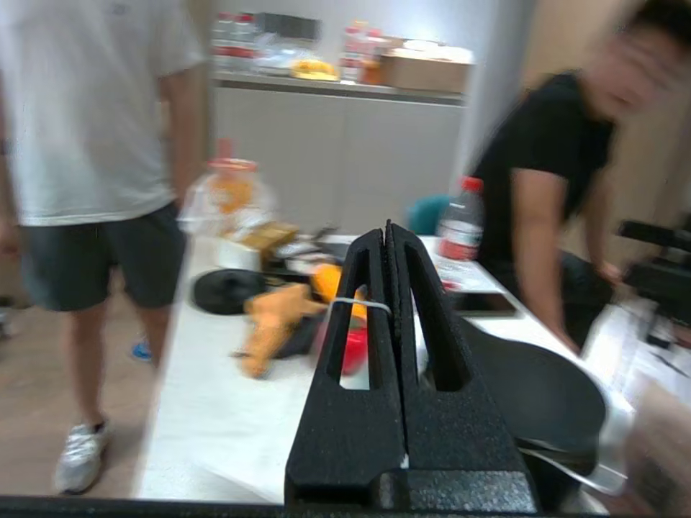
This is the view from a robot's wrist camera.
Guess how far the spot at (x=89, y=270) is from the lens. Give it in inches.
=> I'd estimate 45.7 inches.
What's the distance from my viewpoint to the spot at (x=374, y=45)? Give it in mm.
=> It's about 1993 millimeters away.
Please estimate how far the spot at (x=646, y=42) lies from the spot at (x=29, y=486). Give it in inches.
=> That's roughly 75.2 inches.
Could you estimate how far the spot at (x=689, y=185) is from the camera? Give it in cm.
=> Its depth is about 231.6 centimeters.
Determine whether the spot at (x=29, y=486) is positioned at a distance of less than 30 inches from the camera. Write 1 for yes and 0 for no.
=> 0
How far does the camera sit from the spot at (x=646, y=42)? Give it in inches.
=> That's 36.1 inches.
